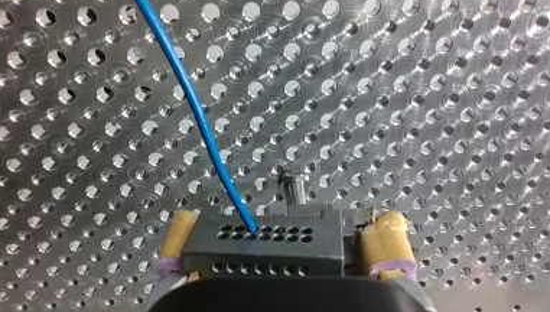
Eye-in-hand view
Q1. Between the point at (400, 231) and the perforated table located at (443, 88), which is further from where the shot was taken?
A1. The perforated table located at (443, 88)

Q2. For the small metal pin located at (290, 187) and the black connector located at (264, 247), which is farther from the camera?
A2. The small metal pin

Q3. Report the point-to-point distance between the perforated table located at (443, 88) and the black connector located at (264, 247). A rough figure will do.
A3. 17 centimetres

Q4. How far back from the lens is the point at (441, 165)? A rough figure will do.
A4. 26 centimetres

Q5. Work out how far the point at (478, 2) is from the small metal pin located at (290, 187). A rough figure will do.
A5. 14 centimetres

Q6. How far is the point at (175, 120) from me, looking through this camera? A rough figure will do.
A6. 24 centimetres

